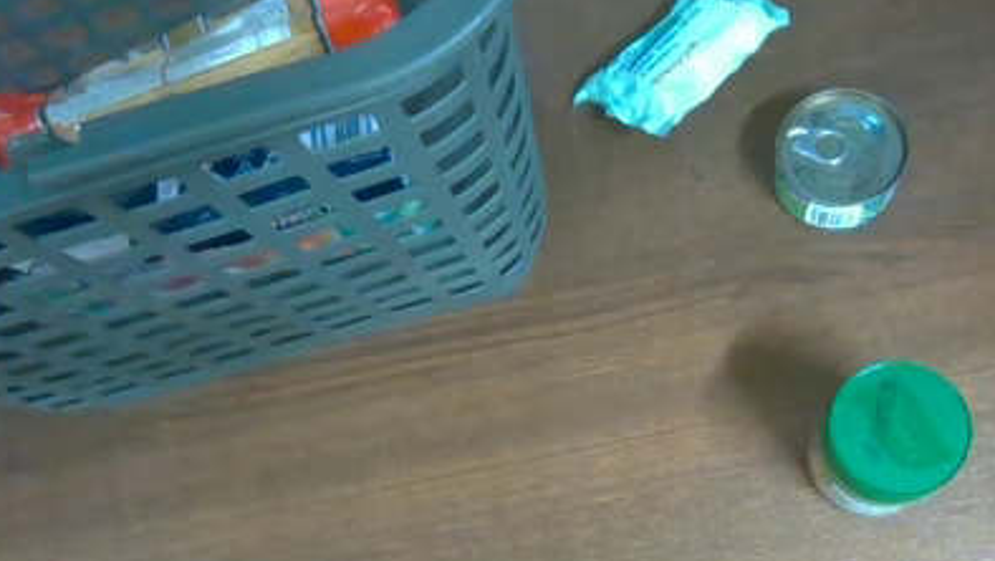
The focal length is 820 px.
Prompt: To reach the basket seen at (x=294, y=208) from the image centre, should the gripper move towards or away from the image's right edge?
Response: Away from

Prompt: Suppose the green-lidded jar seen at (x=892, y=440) stays put and the teal packet seen at (x=690, y=51) is blown away from it. Would the teal packet seen at (x=690, y=51) drift to the right in the photo?
Response: No

Prompt: Which of the two gets the larger horizontal pixel coordinate, the green-lidded jar or the teal packet seen at (x=690, y=51)?
Response: The green-lidded jar

